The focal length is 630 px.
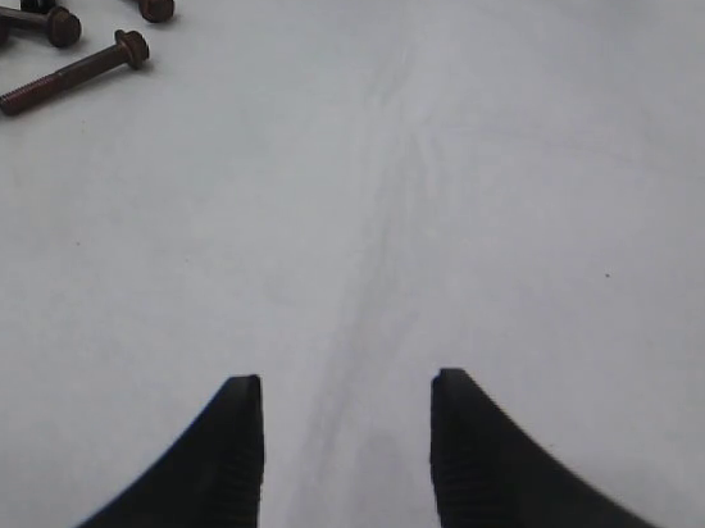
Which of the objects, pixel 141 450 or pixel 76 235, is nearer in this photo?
pixel 141 450

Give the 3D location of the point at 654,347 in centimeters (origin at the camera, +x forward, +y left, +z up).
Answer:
(25.1, -11.8, -3.2)

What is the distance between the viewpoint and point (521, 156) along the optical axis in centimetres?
30.8

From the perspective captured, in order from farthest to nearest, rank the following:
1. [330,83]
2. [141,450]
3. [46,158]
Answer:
[330,83]
[46,158]
[141,450]

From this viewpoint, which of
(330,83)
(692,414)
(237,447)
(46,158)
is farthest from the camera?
(330,83)

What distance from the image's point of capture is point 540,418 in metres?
0.228

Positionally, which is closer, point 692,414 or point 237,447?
point 237,447

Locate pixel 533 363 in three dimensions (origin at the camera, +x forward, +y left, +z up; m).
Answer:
(0.241, -0.068, -0.037)

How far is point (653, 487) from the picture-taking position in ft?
0.716

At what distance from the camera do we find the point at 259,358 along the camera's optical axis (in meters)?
0.229

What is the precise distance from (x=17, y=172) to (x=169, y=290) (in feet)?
0.302

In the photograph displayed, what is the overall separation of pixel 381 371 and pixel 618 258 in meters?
0.121

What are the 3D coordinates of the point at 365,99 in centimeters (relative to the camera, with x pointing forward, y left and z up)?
(32.1, -0.7, 8.5)

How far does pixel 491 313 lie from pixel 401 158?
0.090m

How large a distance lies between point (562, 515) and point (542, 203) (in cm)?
23.3

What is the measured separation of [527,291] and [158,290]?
147 mm

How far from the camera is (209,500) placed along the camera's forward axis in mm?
78

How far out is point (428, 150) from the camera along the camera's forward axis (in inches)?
11.94

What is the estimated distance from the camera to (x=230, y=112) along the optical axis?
0.998 ft

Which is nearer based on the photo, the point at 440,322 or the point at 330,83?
the point at 440,322

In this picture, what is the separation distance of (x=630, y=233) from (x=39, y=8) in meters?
0.322

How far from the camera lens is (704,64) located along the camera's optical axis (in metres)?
0.373

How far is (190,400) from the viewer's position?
0.217 m
